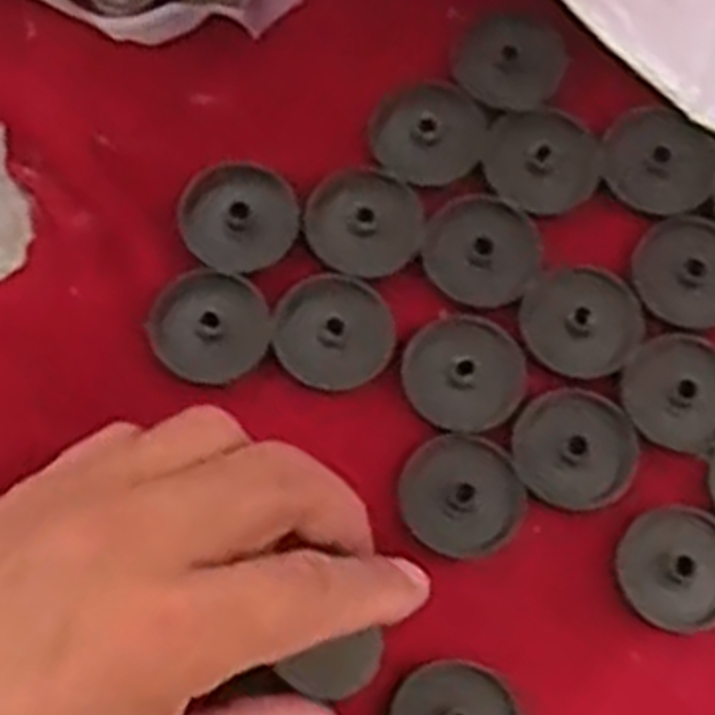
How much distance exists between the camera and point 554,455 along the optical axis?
370 millimetres

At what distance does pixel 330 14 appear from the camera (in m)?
0.402

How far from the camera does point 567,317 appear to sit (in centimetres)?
38.3

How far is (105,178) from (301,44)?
0.070 m

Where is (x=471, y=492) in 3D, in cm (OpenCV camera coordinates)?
(3.0, 3.6, 36.2)

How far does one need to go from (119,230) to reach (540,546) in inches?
5.82

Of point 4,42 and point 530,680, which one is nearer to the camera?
point 530,680

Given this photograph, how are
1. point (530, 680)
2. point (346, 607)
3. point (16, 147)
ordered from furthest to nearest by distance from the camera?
point (16, 147), point (530, 680), point (346, 607)

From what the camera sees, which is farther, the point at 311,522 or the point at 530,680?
the point at 530,680

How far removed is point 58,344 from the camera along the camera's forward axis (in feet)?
1.209

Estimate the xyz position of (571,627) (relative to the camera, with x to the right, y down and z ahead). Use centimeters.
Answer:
(5.6, 7.1, 35.8)

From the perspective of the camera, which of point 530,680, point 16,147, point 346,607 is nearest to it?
point 346,607

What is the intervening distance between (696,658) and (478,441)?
0.080m

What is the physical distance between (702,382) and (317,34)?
0.488 ft

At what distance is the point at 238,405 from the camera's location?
36.4 centimetres

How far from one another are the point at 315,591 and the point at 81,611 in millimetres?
54

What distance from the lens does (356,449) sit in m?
0.364

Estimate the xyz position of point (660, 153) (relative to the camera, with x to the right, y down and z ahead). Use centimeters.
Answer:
(8.6, -5.8, 40.1)

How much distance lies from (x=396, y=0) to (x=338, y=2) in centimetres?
1.8

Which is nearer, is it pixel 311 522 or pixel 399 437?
pixel 311 522

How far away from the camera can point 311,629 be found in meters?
0.298

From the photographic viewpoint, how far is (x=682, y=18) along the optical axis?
16.06 inches

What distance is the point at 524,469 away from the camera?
368 millimetres
